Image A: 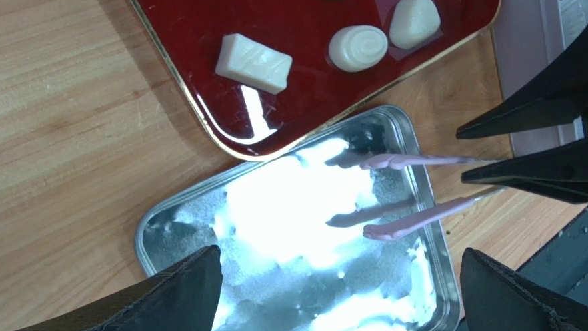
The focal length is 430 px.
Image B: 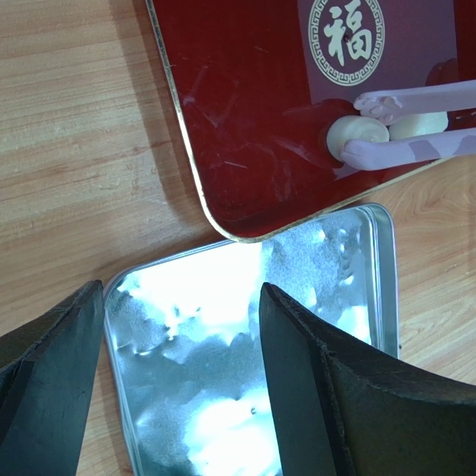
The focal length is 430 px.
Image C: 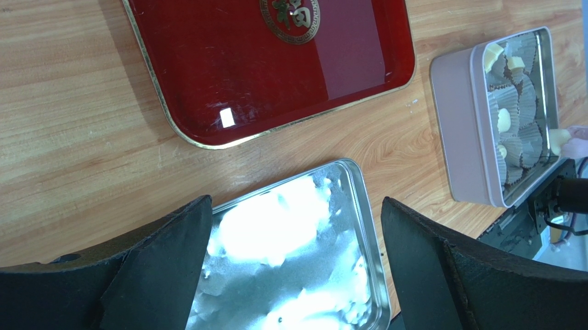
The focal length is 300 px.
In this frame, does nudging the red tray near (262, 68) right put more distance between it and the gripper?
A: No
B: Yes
A

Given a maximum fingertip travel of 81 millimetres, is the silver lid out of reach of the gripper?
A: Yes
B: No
A

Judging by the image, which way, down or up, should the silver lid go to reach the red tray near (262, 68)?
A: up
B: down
A

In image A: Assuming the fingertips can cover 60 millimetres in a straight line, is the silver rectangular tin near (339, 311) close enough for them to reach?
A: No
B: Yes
A

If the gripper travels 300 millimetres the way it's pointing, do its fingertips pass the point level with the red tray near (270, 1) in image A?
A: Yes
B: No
A

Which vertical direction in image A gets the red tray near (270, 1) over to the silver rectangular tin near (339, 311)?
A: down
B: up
A

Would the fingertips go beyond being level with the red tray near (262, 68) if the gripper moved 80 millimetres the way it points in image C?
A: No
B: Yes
A

